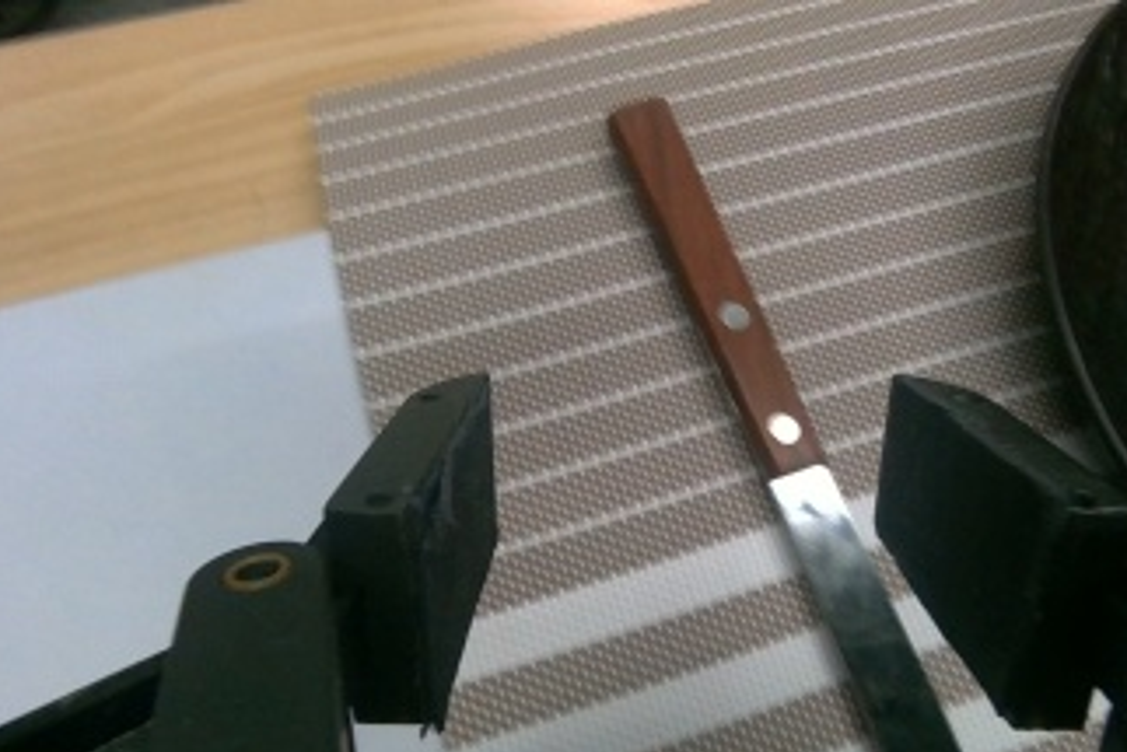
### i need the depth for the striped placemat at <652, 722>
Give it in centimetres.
15.0 centimetres

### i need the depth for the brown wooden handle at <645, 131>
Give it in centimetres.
18.3 centimetres

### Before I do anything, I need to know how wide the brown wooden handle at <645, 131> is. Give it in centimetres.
1.4 centimetres

